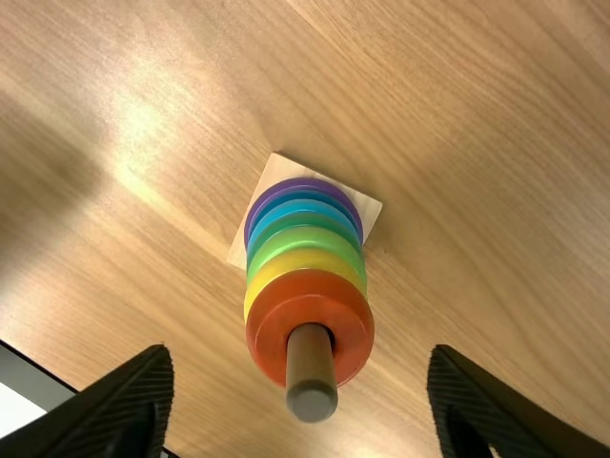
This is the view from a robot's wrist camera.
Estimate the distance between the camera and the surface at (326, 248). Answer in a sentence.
In this image, the depth of the surface at (326, 248) is roughly 0.154 m.
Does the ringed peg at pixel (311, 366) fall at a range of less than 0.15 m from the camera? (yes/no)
yes
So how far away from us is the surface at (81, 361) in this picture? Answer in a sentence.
The camera is separated from the surface at (81, 361) by 0.307 m.
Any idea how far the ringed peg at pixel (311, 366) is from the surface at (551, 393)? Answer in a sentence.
The real-world distance between the ringed peg at pixel (311, 366) and the surface at (551, 393) is approximately 0.322 m.
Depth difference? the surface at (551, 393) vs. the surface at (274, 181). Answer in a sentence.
The additional distance from the camera to the surface at (551, 393), beyond the surface at (274, 181), is 0.071 m.
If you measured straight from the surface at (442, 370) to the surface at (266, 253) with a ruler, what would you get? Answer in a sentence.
The distance of the surface at (442, 370) from the surface at (266, 253) is about 0.092 m.
